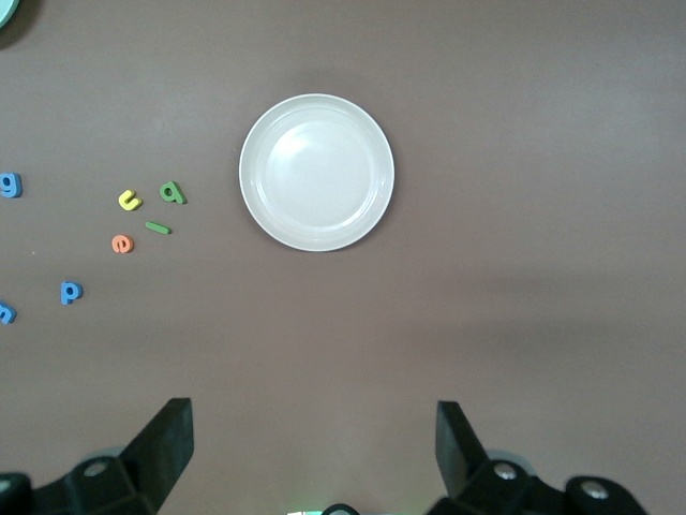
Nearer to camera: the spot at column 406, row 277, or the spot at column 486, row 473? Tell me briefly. The spot at column 486, row 473, I think.
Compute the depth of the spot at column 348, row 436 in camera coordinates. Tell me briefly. Roughly 0.636 meters from the viewpoint.
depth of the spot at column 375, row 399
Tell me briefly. Approximately 0.622 meters.
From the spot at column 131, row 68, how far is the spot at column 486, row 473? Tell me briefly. Just about 0.615 meters.
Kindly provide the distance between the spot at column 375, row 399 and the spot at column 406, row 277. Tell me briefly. About 0.194 meters.
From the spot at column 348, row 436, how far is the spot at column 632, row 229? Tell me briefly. Straight line: 0.503 meters.
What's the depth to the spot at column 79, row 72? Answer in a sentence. That's 0.538 meters.
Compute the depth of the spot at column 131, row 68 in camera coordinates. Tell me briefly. Maybe 0.536 meters.
